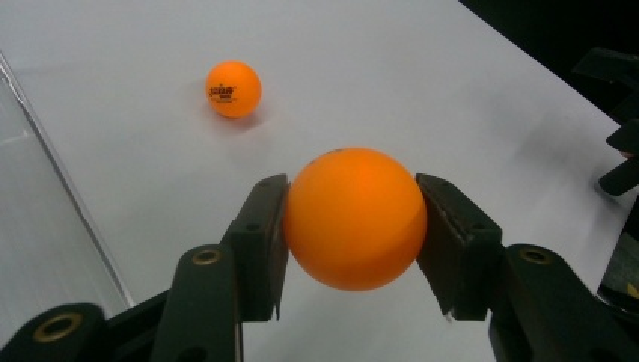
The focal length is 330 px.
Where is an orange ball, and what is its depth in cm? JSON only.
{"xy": [234, 86], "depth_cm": 22.4}
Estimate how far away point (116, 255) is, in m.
0.177
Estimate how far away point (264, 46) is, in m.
0.311
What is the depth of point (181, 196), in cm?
20.7
